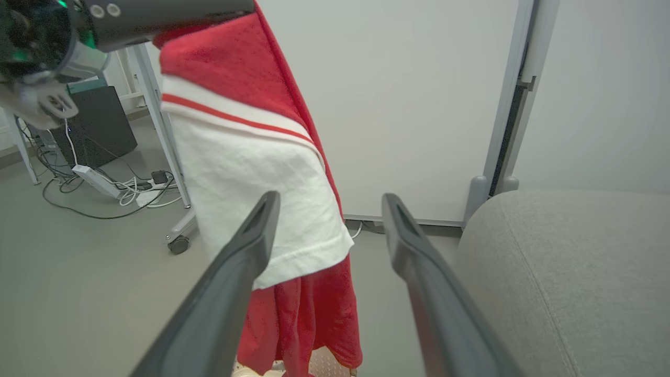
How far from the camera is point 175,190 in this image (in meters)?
1.244

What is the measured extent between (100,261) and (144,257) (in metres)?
0.153

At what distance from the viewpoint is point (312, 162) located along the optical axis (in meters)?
0.153

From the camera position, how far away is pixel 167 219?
3.402 feet

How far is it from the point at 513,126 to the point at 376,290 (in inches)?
21.51

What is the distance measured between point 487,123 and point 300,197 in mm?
648

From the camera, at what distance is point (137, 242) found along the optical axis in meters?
0.911

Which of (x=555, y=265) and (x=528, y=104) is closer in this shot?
(x=555, y=265)

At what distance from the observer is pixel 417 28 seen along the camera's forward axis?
562 millimetres

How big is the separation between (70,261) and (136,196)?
1.346ft

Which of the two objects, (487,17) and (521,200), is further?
(487,17)

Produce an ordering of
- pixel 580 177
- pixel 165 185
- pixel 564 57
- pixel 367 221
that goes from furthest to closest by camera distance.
pixel 165 185
pixel 367 221
pixel 580 177
pixel 564 57

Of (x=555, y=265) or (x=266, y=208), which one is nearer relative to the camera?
(x=266, y=208)

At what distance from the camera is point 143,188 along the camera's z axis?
1239 millimetres

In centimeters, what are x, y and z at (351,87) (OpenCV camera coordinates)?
(4.7, -25.3, 65.4)

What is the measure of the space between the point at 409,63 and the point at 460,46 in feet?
0.375

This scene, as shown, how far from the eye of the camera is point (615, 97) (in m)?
0.538

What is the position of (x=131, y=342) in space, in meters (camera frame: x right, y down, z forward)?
(-0.483, 0.375, 0.585)

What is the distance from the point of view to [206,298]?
6.3cm

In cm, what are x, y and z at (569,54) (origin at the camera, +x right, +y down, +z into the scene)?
(50.7, -28.2, 52.1)

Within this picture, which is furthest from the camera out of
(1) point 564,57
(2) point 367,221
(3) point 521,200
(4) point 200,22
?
(2) point 367,221

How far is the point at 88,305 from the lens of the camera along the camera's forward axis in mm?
683

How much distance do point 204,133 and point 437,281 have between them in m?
0.118
